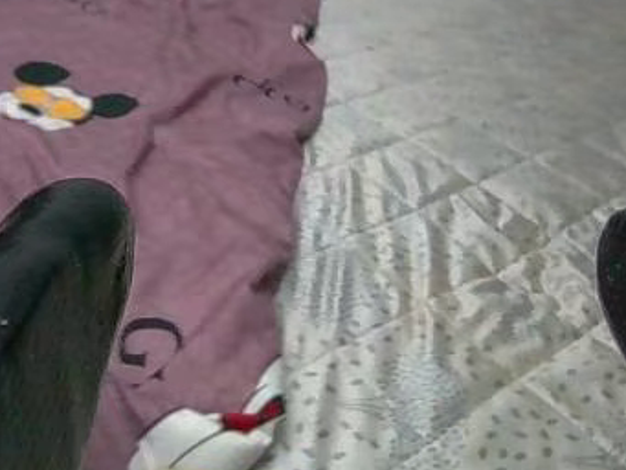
From the camera, how far is the spot at column 67, row 0?
91.4 cm

How far does the spot at column 177, row 219 lie from the point of view of this shot?
60.9 cm

How far is the spot at column 465, row 76 from where the picture was taken?
96.5 cm

How far is the spot at column 404, row 147 from me, looking through this camera?
79.8 cm

I'd like the distance from the camera to the spot at column 114, row 248.
9.4 cm

What's the depth to the spot at column 524, row 213?
73.1 cm

What is the distance between the camera and the spot at column 540, row 384?
55.8 cm

